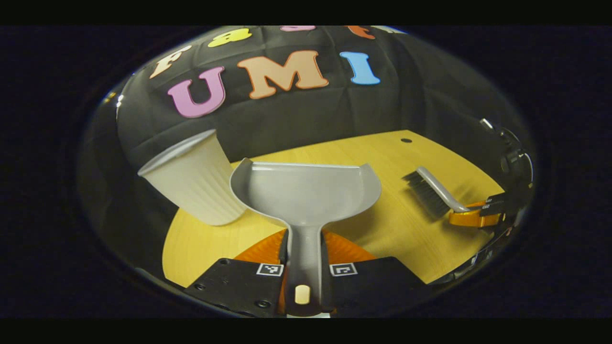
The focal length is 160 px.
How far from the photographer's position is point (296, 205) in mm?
186

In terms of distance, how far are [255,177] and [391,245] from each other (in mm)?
238

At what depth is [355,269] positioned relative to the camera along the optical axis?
0.206ft

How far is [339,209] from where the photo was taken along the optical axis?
0.181 metres

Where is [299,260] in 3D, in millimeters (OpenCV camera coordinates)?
(-5, 82, 106)

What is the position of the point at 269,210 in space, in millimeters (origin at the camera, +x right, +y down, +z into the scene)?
(-45, 52, 179)

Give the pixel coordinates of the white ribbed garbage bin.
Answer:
(193, 186)

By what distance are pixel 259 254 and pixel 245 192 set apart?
11.8 cm

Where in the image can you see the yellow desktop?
[382,229]

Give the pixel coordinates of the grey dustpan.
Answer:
(306, 190)

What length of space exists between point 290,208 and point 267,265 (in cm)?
11.5

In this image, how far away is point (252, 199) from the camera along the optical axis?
0.189m

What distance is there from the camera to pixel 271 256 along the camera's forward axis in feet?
0.286

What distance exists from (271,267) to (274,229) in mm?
206

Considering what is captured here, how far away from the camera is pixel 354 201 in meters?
0.186

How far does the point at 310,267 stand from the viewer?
0.100 metres

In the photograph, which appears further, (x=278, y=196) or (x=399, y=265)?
(x=278, y=196)

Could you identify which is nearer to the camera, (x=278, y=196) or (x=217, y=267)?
(x=217, y=267)

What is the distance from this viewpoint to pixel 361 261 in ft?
0.228

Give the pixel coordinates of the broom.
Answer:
(432, 190)
